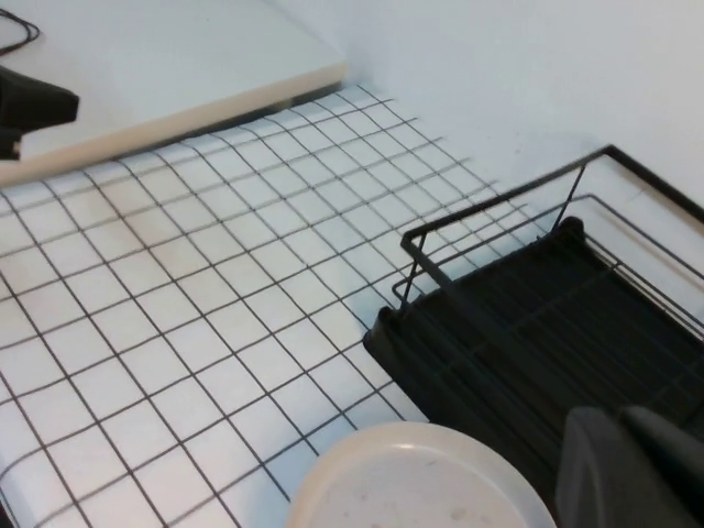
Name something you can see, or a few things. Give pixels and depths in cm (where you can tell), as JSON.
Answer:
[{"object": "dish rack", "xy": [550, 319], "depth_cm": 62.4}, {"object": "plate", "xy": [424, 484]}]

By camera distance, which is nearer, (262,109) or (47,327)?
(47,327)

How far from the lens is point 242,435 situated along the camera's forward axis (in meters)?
0.49

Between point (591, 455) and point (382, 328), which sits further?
point (382, 328)

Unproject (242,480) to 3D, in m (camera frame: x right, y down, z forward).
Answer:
(-0.070, 0.146, 0.466)

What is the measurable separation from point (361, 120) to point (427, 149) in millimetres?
92

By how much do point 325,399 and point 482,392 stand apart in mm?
125

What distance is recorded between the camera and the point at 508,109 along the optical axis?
73.8 centimetres

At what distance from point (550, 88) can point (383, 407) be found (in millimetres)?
383

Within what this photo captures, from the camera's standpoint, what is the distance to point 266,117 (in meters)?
0.80

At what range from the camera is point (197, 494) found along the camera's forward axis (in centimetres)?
45.3

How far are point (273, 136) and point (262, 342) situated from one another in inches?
12.11

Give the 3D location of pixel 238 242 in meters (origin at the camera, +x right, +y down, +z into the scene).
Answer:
(-0.101, -0.028, 0.638)

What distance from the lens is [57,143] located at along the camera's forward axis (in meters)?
0.64

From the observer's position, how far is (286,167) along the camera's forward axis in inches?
28.99

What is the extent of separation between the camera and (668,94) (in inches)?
23.67

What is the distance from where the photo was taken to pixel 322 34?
92.3 cm

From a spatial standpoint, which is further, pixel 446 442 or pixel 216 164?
pixel 216 164
